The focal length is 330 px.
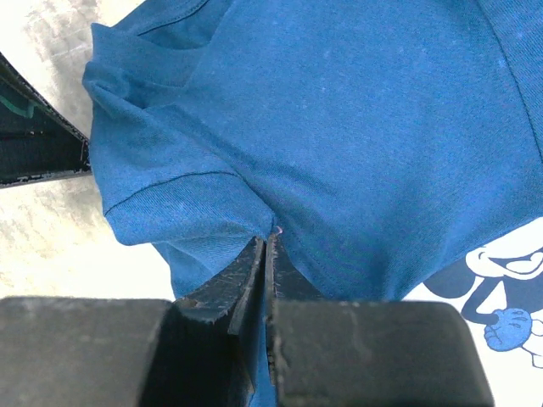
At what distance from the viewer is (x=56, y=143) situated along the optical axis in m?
0.179

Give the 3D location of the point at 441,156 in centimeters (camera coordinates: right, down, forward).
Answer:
(7.8, -2.2, 15.9)

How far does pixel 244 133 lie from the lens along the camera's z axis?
181 mm

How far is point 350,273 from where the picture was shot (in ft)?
0.569

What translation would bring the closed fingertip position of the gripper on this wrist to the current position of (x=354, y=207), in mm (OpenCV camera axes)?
(44, -16, 22)

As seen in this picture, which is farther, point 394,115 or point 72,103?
point 72,103

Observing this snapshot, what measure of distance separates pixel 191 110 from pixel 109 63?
5.2cm

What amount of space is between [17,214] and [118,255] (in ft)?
0.290

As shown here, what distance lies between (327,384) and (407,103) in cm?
15.9

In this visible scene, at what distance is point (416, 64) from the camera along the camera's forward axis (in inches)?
6.25

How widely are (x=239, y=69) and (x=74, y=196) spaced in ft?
0.468

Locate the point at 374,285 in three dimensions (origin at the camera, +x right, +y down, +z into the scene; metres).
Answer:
(0.049, 0.042, 0.168)

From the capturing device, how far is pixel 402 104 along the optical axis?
6.41 inches

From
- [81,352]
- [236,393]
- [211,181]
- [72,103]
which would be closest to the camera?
[81,352]

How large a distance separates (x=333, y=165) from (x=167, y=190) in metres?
0.083

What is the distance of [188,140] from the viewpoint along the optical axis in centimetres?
16.9

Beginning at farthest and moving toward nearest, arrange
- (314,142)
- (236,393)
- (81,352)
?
(314,142)
(236,393)
(81,352)

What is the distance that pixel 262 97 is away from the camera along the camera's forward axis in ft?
0.580

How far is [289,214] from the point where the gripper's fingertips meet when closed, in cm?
3.4

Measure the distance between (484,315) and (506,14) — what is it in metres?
0.139

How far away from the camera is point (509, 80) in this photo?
147 millimetres

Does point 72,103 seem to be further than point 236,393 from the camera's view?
Yes

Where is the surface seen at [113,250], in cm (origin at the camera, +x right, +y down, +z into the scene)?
(-10.9, 3.2, 21.9)

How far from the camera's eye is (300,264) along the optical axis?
182mm

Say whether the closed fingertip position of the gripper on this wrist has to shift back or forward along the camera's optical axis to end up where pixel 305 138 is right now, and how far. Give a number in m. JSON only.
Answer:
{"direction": "forward", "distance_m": 0.027}

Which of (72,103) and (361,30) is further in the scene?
(72,103)

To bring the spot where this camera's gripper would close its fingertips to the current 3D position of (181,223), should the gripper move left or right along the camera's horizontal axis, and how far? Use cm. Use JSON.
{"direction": "left", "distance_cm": 3.6}
